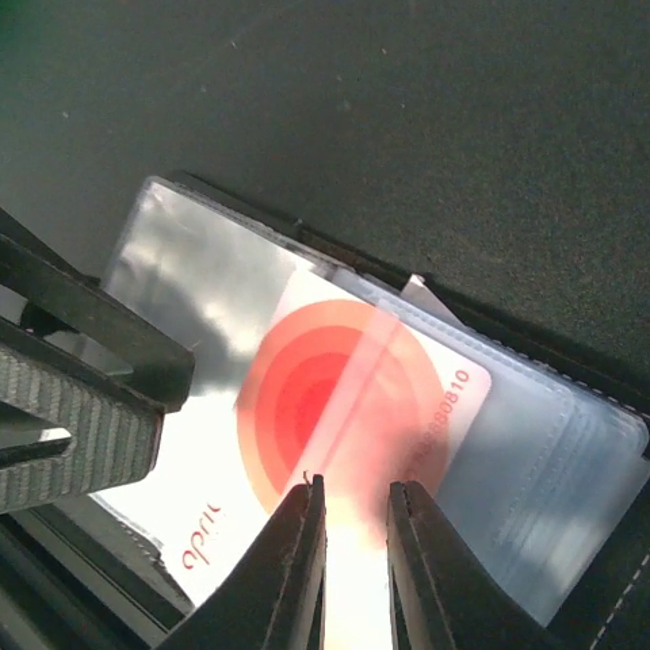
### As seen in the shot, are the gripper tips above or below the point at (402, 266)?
Below

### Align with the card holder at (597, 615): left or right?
Right!

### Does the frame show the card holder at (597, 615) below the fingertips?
Yes

